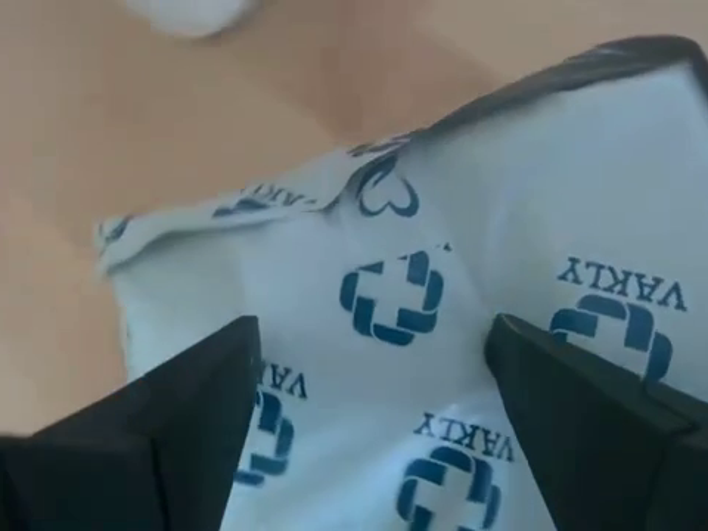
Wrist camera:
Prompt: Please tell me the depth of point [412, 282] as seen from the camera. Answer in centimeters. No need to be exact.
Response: 11 centimeters

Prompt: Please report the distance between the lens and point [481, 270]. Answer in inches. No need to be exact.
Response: 4 inches

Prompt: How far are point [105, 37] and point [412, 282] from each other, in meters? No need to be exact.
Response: 0.15 meters

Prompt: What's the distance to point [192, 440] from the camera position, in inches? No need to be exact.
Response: 2 inches

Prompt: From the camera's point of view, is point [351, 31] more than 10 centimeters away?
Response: yes

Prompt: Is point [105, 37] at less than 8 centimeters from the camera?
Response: no

